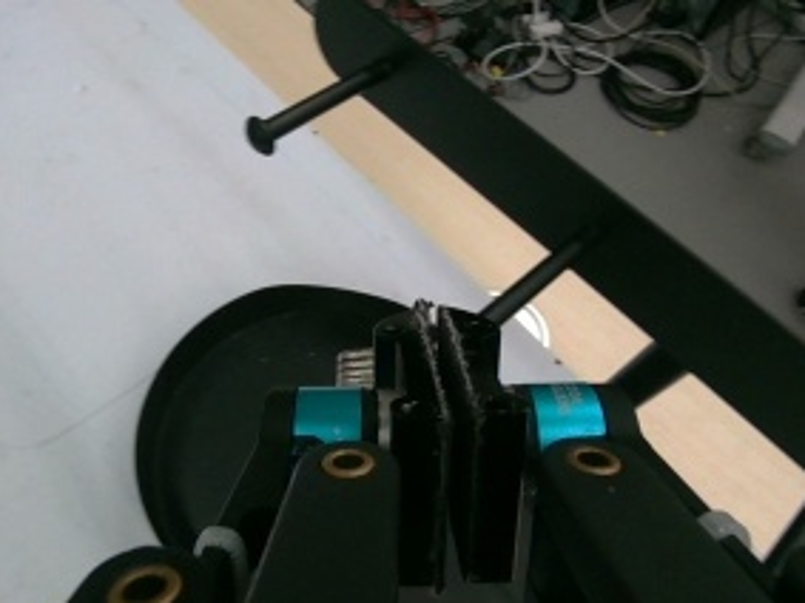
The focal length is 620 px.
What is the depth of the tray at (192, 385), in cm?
27.9
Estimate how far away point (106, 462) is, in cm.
28.7
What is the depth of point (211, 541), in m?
0.07
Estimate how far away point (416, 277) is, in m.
0.34
